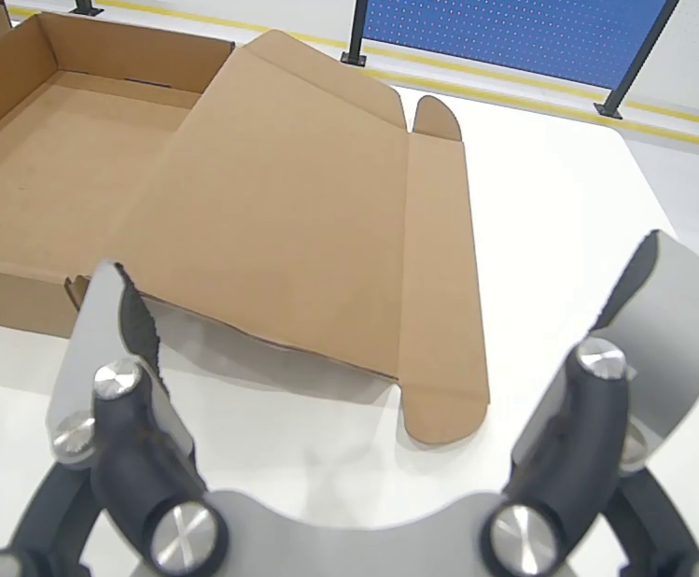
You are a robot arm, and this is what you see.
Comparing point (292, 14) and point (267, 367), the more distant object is point (292, 14).
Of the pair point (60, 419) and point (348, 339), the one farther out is point (348, 339).
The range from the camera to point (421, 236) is 0.390 metres.
